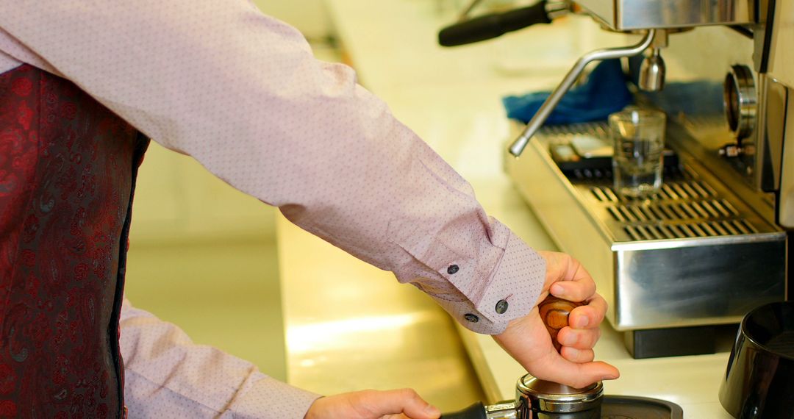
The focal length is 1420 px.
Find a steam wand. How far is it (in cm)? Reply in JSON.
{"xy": [570, 81], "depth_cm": 135.0}
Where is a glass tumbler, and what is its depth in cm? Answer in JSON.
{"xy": [637, 151], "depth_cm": 149.2}
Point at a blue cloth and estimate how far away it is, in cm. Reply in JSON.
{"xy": [578, 98], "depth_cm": 176.6}
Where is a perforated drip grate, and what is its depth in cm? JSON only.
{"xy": [664, 206], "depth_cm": 142.3}
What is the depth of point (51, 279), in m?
1.090
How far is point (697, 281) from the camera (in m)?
1.307
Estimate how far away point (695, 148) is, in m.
1.521
